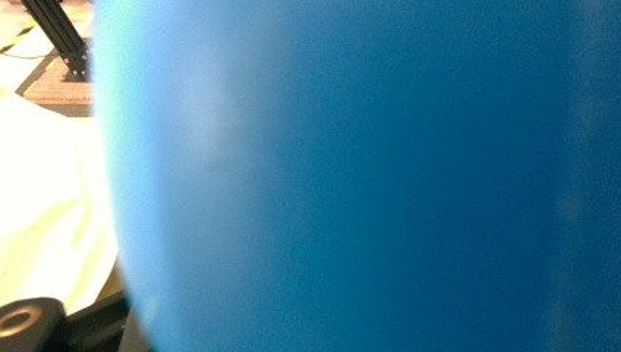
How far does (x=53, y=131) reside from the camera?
312 millimetres

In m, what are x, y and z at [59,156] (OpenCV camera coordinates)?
(-0.234, -0.018, 0.295)

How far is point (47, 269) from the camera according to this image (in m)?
0.259

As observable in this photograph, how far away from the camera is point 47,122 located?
319 mm

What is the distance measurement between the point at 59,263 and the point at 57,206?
48 mm

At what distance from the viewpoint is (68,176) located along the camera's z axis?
28.8cm

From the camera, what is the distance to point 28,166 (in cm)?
27.8

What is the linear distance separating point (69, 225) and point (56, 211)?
0.052 feet

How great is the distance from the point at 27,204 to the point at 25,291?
0.220 ft

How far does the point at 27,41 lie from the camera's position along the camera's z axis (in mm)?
1629

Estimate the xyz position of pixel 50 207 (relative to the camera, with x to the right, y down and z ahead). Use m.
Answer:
(-0.219, 0.027, 0.266)

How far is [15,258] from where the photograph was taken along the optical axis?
24.2cm

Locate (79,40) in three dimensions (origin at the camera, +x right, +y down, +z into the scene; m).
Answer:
(-0.992, -0.582, 1.361)

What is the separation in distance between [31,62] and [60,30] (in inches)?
15.99

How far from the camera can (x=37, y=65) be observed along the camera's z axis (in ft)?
4.896

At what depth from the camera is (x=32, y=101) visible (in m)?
1.321
